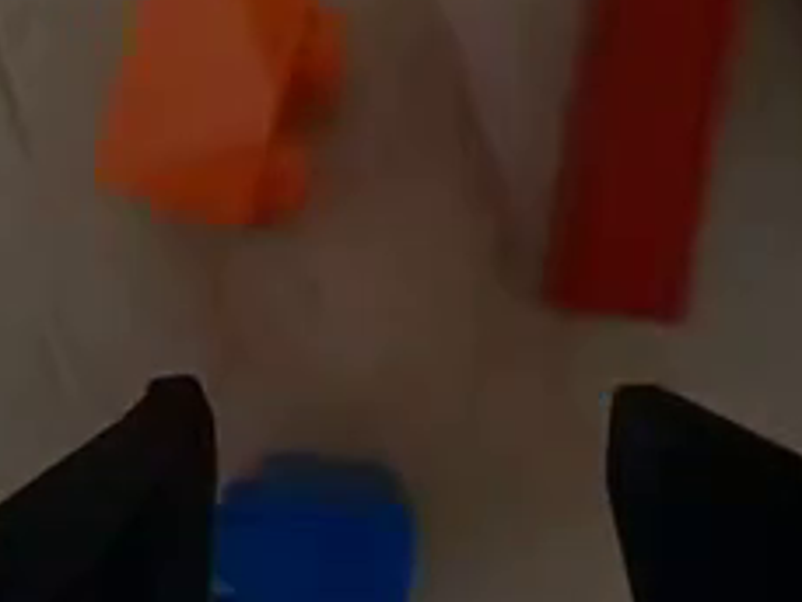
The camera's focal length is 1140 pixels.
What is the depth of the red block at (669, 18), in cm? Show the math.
Real size ≈ 1.9 cm
Opposite edges: (590, 6), (732, 28)
Apparent size = √((732 - 590)² + (28 - 6)²) = 144 px
Depth = focal length × real size / apparent size = 1140 × 1.9 / 144 = 15.0 cm
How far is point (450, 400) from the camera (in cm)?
16.7
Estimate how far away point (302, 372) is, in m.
0.166
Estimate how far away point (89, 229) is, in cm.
16.6
